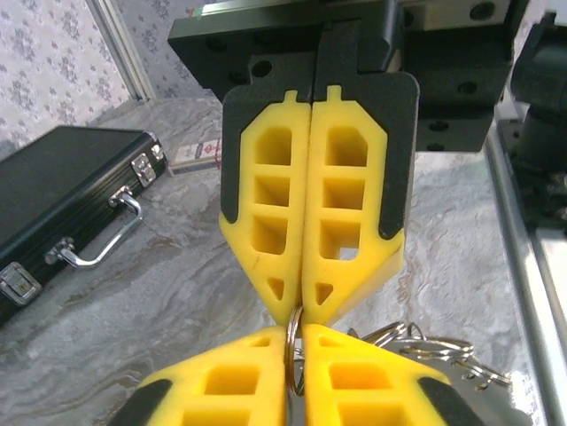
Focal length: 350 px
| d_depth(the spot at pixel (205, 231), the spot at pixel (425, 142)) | 269 mm |
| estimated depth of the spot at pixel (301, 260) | 93 mm |
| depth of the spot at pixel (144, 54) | 789 mm |
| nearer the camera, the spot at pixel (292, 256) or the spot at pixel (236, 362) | the spot at pixel (236, 362) |
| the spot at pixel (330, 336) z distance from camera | 81 mm |
